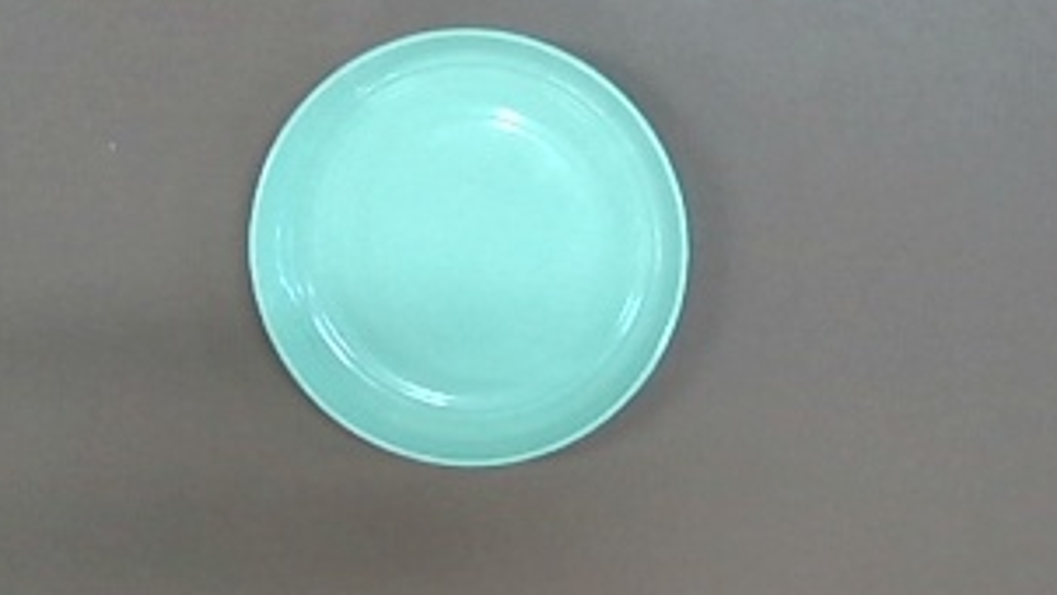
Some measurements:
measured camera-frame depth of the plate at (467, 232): 63.2 centimetres
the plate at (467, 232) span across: 19.8 centimetres
